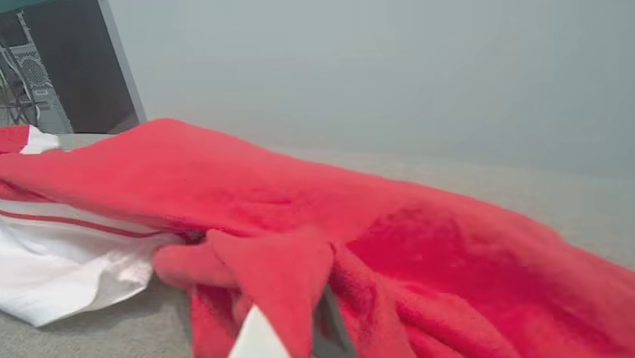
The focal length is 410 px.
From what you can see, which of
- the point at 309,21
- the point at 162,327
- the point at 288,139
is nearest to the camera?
the point at 162,327

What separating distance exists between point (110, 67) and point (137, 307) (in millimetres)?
1669

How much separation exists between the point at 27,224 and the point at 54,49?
1328 mm

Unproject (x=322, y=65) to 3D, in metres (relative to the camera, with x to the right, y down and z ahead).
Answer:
(0.005, -0.165, 0.646)

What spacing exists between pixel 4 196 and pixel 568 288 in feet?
0.91

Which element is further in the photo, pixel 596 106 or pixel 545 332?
pixel 596 106

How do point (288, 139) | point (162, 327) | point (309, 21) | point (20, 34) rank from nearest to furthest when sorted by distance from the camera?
point (162, 327)
point (309, 21)
point (288, 139)
point (20, 34)

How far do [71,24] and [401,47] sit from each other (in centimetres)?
126.7

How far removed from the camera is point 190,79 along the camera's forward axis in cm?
75.5

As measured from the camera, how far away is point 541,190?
0.27 m

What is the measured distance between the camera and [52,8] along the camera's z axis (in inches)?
50.74

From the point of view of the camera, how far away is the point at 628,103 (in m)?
0.52

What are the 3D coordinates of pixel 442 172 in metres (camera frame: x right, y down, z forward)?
(0.088, -0.003, 0.300)

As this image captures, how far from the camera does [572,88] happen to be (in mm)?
532

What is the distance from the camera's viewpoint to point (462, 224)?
147 mm

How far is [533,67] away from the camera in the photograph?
21.27 inches

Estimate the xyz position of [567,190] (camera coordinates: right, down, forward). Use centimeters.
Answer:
(15.7, 0.8, 26.7)

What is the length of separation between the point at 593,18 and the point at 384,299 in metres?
0.51

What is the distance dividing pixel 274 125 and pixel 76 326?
0.58 m

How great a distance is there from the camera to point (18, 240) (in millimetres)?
226

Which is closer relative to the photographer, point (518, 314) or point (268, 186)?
point (518, 314)

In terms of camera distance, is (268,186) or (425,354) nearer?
(425,354)

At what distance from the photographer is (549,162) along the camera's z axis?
57.5 centimetres
